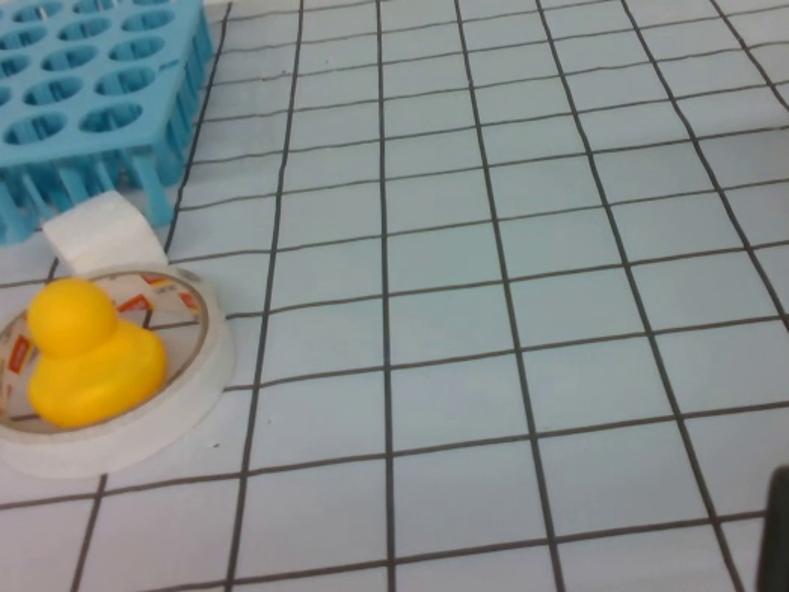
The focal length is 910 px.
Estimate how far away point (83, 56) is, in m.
0.431
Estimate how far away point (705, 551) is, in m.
0.262
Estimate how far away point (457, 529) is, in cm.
27.5
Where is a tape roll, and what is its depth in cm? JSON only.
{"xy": [183, 305], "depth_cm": 34.7}
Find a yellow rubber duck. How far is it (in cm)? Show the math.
Location: (101, 364)
Endpoints: (95, 285), (98, 420)
Size in the image = √((98 − 95)² + (420 − 285)²) = 135 px
Physical size ≈ 4.8 cm
Distance = focal length × physical size / size in the image = 910 × 4.8 / 135 = 32.4 cm
